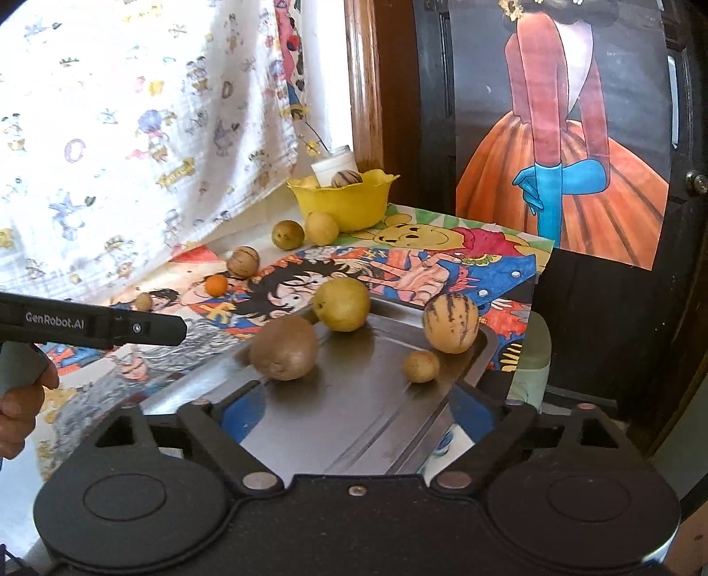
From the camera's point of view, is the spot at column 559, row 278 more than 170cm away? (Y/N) N
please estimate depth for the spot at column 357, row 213 57.1cm
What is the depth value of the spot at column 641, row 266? 62.7cm
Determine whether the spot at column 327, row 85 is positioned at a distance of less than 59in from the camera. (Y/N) Y
